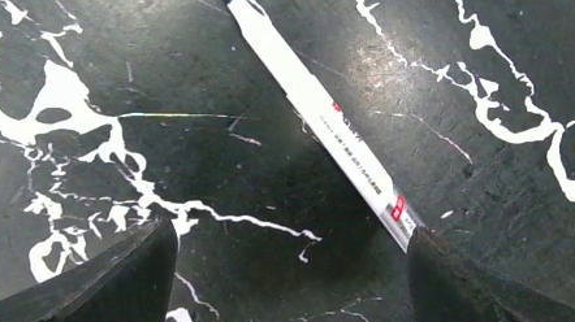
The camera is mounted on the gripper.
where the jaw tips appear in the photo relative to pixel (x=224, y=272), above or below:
above
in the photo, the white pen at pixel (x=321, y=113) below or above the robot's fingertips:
above
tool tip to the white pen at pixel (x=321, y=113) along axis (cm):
2.4
